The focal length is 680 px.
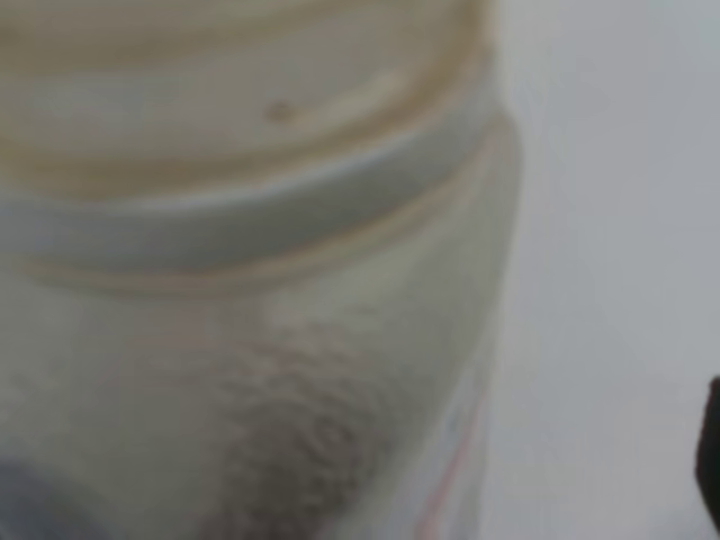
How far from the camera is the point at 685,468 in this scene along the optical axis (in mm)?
120

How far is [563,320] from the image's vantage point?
0.147 meters

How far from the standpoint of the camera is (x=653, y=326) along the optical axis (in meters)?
0.145

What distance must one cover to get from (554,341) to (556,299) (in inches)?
0.50

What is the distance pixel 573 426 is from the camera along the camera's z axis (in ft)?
0.417

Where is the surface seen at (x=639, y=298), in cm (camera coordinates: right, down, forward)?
(6.0, 0.6, 15.2)

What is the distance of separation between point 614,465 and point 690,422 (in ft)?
0.060

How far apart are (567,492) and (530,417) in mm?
16

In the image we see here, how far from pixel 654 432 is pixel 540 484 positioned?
2.5 cm

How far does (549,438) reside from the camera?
4.94 inches

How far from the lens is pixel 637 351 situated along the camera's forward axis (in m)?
0.140

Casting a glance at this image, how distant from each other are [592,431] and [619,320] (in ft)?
0.101

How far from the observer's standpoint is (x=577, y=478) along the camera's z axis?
11.9 cm

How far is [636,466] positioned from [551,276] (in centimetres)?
5.0

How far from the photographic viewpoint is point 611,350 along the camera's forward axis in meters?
0.141

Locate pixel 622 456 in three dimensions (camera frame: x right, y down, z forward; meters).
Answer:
(0.046, 0.033, 0.122)

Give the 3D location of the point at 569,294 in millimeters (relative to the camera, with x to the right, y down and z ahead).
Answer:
(45, 5, 153)

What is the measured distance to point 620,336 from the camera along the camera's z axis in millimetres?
143
